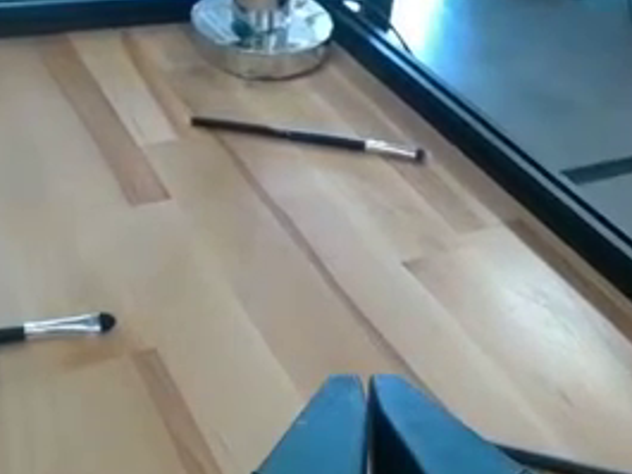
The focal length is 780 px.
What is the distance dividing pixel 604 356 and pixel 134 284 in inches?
8.55

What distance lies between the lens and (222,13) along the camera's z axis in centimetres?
54.0

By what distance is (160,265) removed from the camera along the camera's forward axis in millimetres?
362

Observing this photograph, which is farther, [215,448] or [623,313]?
[623,313]

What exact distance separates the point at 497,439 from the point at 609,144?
2.183 m

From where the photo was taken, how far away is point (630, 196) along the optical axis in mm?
2100

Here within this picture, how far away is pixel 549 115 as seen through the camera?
2.396m

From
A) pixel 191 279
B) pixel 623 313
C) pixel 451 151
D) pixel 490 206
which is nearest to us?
pixel 191 279

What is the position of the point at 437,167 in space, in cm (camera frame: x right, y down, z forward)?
(7.2, -4.0, 46.4)

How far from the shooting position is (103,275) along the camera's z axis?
1.150ft

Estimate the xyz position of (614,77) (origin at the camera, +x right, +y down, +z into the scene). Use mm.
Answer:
(1016, -542, 2690)

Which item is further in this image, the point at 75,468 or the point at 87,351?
the point at 87,351

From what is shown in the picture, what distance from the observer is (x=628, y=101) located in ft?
8.377

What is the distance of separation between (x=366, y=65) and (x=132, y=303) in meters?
0.286

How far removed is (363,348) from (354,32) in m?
0.300

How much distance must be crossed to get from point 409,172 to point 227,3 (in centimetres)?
19.5

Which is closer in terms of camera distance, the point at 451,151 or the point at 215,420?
the point at 215,420

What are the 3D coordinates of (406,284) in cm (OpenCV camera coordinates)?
(4.4, 2.3, 37.7)

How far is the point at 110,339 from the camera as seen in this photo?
0.321 m

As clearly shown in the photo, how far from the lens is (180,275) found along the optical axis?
358 millimetres

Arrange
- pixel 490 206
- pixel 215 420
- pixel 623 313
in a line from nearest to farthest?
pixel 215 420
pixel 623 313
pixel 490 206

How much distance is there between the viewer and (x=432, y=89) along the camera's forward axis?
509 mm

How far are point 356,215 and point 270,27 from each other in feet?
0.585
